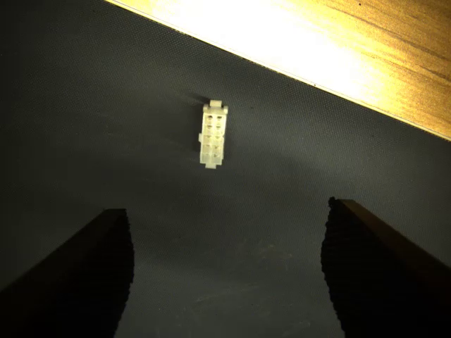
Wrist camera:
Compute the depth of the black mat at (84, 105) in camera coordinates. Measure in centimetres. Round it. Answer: about 18 centimetres
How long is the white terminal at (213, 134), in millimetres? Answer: about 29 millimetres
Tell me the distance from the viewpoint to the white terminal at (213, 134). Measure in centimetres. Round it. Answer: about 18 centimetres
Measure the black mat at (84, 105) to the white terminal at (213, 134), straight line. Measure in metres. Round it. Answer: about 0.06 metres
